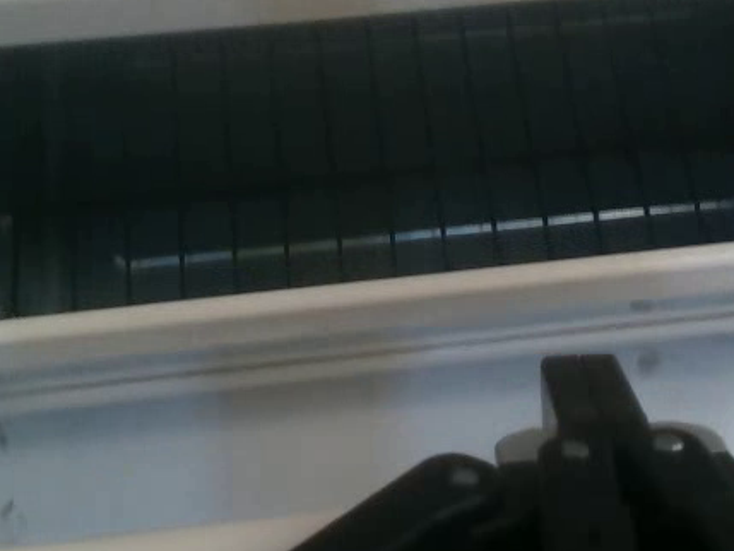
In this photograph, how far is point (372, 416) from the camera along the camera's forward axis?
48.3cm

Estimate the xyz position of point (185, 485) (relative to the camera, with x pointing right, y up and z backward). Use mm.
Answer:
(-82, -95, -476)

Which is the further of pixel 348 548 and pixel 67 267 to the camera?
pixel 67 267

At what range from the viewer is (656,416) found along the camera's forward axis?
476 millimetres

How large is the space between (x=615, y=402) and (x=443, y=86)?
1.253 feet

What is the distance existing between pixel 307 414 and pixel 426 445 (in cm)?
5.7

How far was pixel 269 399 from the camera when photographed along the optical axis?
1.602 ft

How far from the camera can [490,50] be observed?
0.53 m

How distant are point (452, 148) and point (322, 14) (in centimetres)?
30.1

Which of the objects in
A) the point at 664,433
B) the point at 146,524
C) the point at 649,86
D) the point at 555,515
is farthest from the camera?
the point at 649,86

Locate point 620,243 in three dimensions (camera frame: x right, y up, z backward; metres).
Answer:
(0.121, 0.015, -0.492)

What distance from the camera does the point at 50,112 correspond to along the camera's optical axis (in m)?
0.51

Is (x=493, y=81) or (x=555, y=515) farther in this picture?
(x=493, y=81)

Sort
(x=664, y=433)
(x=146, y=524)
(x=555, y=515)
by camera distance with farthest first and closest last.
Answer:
(x=146, y=524)
(x=664, y=433)
(x=555, y=515)

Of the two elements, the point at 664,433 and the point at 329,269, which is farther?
the point at 329,269

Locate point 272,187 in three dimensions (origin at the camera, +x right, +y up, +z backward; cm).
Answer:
(-4.5, 4.3, -49.9)

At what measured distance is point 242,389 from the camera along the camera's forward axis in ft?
1.60

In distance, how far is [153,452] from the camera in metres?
0.48

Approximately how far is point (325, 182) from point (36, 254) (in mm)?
136

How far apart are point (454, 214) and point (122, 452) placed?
190 millimetres

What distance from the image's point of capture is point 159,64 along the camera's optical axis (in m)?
0.52

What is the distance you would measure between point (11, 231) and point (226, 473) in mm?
143

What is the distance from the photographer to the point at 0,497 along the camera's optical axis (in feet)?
1.57
